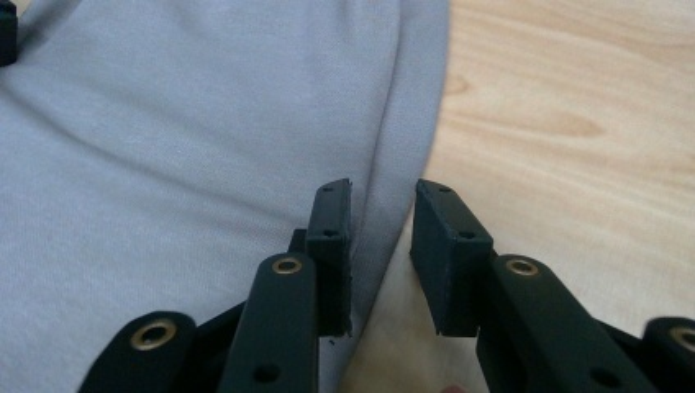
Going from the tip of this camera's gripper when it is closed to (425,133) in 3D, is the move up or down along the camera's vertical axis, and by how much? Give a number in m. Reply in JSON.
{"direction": "up", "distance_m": 0.028}

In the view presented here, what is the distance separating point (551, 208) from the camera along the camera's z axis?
11.7cm

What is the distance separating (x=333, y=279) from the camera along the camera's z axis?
74 mm

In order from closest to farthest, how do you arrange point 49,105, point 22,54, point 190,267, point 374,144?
1. point 190,267
2. point 374,144
3. point 49,105
4. point 22,54

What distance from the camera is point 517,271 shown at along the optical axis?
0.224 feet

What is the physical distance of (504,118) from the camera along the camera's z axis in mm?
136

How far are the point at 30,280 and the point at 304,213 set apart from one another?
7.2 cm

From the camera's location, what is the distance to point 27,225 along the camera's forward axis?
99 mm

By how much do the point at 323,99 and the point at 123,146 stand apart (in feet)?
0.226

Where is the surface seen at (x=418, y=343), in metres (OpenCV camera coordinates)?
(0.020, 0.041, 0.098)

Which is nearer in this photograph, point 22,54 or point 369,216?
point 369,216

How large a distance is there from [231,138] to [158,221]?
0.116ft

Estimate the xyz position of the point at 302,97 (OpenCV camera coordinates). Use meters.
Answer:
(-0.016, -0.035, 0.127)

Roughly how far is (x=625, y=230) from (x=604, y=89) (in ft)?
0.206

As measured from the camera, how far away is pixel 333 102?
0.123m

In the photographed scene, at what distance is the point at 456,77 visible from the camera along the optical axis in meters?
0.147

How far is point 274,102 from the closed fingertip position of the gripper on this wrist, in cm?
5.5

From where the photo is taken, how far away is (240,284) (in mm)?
90

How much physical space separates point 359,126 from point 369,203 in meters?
0.029

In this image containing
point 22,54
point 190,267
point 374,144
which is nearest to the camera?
point 190,267

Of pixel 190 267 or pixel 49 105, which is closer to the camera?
pixel 190 267

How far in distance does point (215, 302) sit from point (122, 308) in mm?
23

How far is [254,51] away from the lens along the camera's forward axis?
0.146 m

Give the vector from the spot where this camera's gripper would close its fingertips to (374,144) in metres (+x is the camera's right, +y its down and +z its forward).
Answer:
(0.000, -0.023, 0.000)

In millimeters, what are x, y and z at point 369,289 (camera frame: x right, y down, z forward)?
(6, 24, 92)

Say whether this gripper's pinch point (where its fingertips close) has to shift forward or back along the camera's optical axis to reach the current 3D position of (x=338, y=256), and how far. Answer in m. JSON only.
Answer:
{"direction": "back", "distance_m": 0.040}

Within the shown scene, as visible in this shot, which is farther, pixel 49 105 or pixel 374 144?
pixel 49 105
